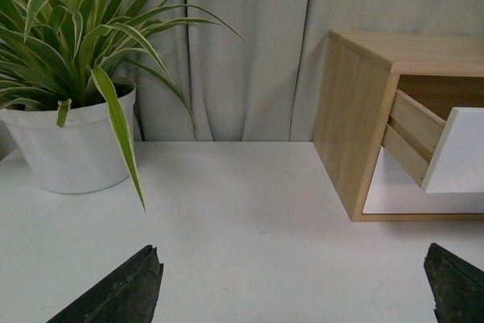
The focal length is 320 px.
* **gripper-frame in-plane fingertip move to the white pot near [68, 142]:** left by 25.2 cm / down by 7.9 cm
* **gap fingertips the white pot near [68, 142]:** 40.8 cm
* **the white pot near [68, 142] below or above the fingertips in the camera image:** above
